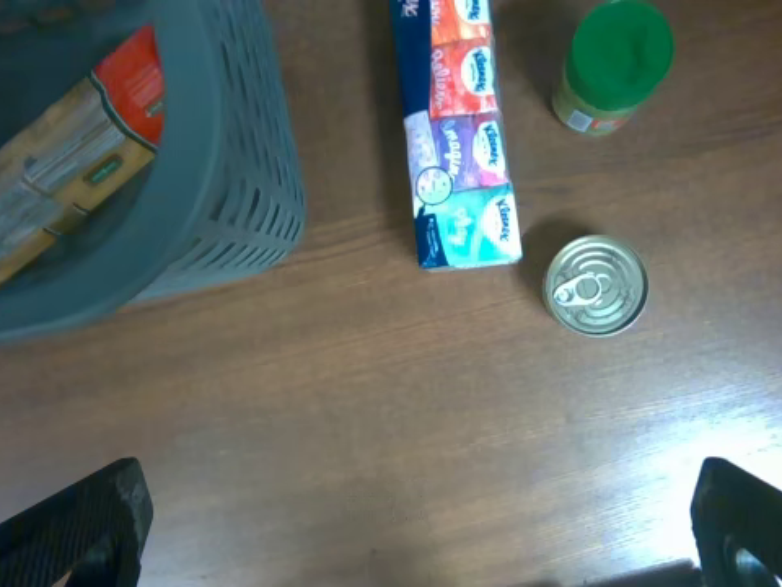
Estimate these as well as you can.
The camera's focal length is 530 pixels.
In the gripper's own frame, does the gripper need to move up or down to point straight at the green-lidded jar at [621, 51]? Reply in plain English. In gripper coordinates, pointing straight at the green-lidded jar at [621, 51] requires the gripper to move up.
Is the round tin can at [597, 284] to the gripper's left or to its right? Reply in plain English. To line up with the round tin can at [597, 284], the gripper must shift right.
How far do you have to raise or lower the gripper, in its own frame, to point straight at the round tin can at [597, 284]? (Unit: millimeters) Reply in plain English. The TCP, moving up or down in gripper coordinates to center on the round tin can at [597, 284], needs to go 88 millimeters down.
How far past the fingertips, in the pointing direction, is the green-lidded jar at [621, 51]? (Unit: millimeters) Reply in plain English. Moving straight along its axis, the tool tip reaches the level of the green-lidded jar at [621, 51] after 310 millimeters.
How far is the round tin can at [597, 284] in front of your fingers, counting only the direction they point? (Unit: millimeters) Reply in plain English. In the gripper's forward direction, the gap from the tips to the round tin can at [597, 284] measures 291 millimeters.
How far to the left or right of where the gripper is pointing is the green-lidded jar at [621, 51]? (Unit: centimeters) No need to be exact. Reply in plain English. The TCP must translate sideways to align with the green-lidded jar at [621, 51], by 13 centimeters right.
